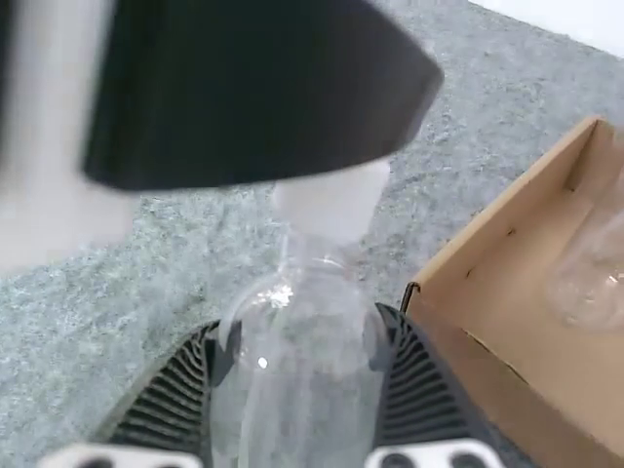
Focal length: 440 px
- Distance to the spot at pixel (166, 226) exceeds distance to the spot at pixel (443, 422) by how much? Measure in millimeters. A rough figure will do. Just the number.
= 176
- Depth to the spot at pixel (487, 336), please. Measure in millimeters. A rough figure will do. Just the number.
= 218
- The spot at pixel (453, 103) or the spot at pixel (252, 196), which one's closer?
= spot at pixel (252, 196)
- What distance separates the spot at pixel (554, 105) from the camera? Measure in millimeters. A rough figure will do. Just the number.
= 329
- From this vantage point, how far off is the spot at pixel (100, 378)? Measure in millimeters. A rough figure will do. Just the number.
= 207
